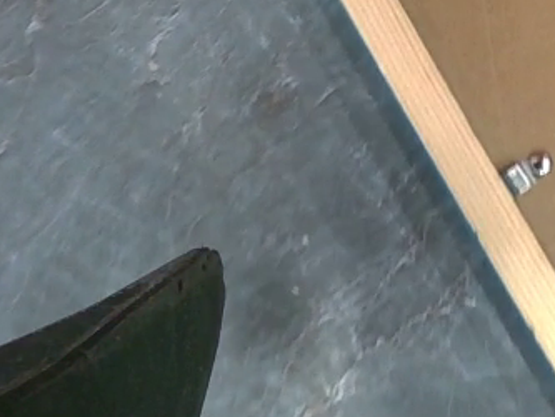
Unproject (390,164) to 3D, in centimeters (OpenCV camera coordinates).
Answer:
(3.6, -1.4, 22.5)

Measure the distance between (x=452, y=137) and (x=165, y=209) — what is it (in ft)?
0.30

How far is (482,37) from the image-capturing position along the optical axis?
209mm

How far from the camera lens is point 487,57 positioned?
20.9 centimetres

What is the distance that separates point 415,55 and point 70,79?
4.32 inches

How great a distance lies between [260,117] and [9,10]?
0.09 metres

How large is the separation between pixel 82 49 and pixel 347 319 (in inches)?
4.67

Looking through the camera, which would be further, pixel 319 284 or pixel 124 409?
pixel 319 284

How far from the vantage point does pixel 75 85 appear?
242mm

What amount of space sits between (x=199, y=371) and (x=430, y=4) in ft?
0.43

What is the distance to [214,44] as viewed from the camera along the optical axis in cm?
23.4

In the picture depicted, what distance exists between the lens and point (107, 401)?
0.344 feet

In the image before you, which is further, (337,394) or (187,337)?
(337,394)

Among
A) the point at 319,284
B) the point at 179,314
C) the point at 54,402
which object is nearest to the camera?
the point at 54,402

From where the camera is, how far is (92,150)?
9.51 inches

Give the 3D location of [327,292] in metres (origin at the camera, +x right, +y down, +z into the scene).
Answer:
(0.016, 0.026, 0.228)

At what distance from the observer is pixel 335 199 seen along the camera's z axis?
228 mm

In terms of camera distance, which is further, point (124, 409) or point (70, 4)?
point (70, 4)

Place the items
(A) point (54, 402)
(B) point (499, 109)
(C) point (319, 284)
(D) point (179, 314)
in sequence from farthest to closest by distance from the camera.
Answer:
(C) point (319, 284)
(B) point (499, 109)
(D) point (179, 314)
(A) point (54, 402)

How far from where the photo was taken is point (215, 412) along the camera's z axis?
23.5cm

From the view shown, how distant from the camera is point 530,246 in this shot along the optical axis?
0.20 m

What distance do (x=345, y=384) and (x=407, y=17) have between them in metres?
0.12

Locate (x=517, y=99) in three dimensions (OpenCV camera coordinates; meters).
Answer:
(0.072, -0.033, 0.208)
